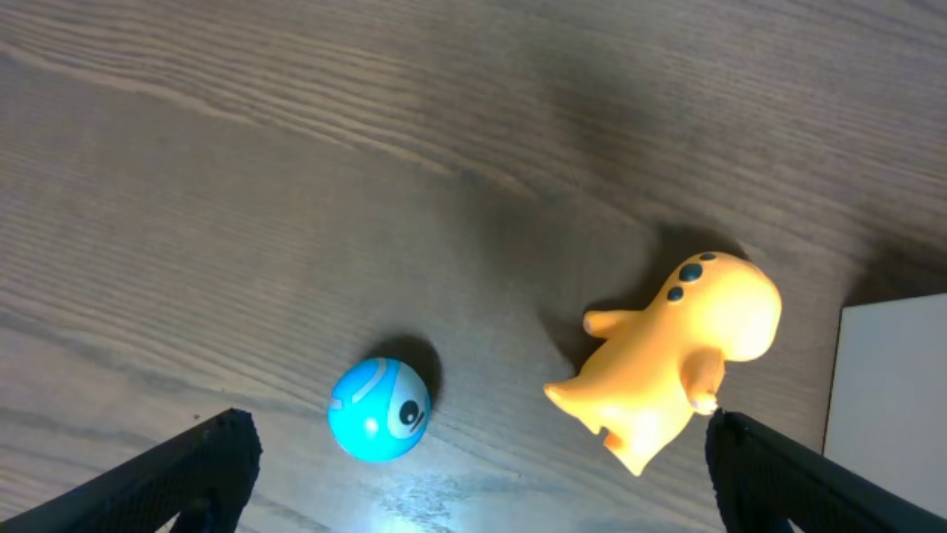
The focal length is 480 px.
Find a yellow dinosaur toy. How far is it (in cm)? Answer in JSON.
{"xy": [648, 378], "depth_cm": 25.7}
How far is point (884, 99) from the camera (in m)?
0.345
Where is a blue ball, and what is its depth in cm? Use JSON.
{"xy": [379, 406], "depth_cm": 26.1}
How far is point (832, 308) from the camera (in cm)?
31.9
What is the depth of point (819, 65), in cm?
35.2
